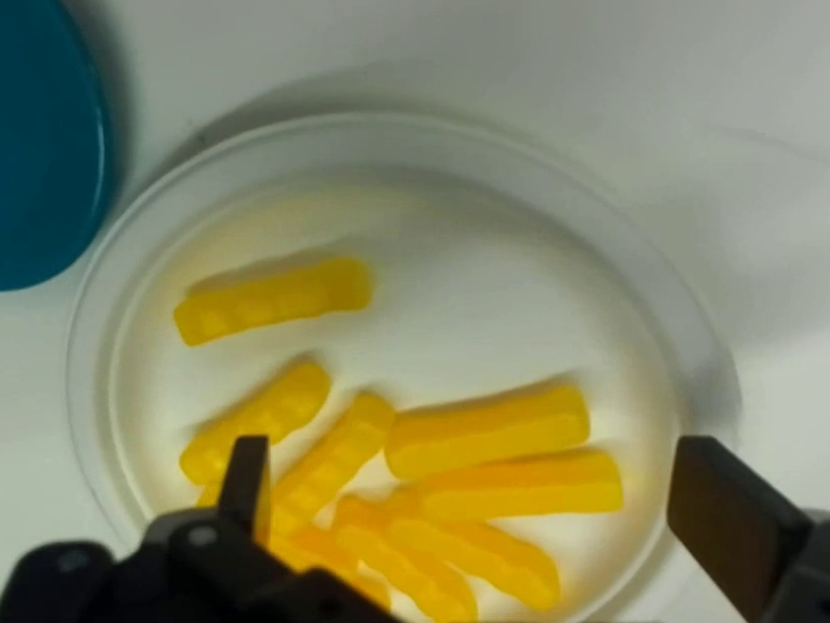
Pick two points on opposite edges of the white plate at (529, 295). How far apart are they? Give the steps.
Physical span ~ 17.2 cm
Edge pixels: (84, 285), (730, 431)
Span in pixels = sqrt((730 - 84)**2 + (431 - 285)**2) = 662 px
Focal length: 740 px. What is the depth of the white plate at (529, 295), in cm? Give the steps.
Distance = focal length * physical span / span in pixels = 740 * 17.2 / 662 = 19.2 cm
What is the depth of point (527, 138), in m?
0.17
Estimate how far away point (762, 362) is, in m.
0.18
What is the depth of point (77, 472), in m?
0.25
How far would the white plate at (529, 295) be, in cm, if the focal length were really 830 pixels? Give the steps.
Distance = focal length * physical span / span in pixels = 830 * 17.2 / 662 = 21.6 cm
